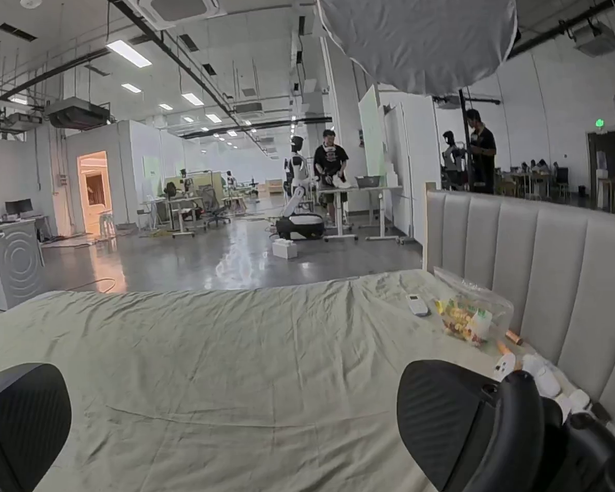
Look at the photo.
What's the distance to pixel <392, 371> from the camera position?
63.8 cm
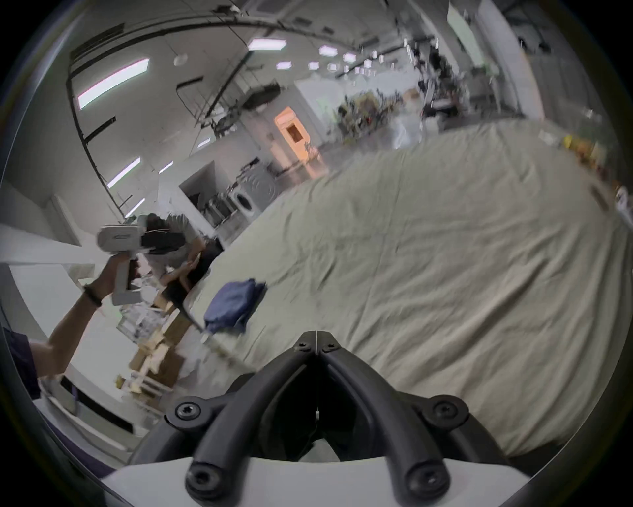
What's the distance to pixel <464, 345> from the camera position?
17.2 cm
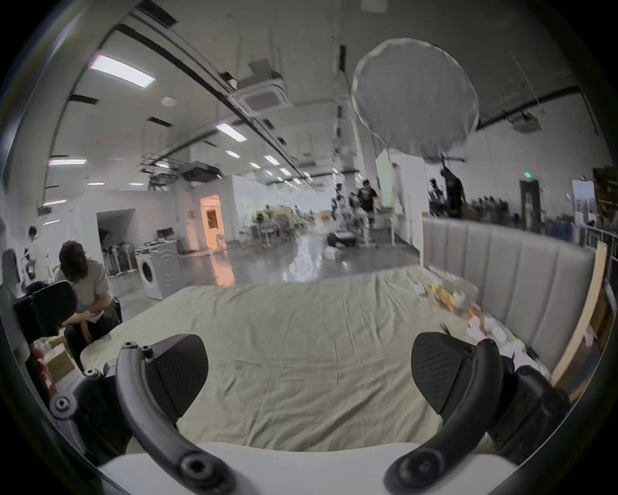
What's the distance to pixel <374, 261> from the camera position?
292.8 cm
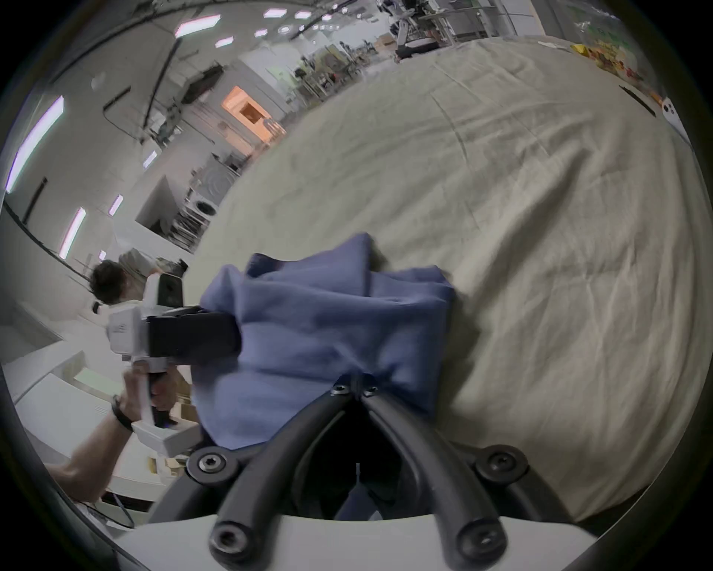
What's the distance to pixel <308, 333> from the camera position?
12.2 cm
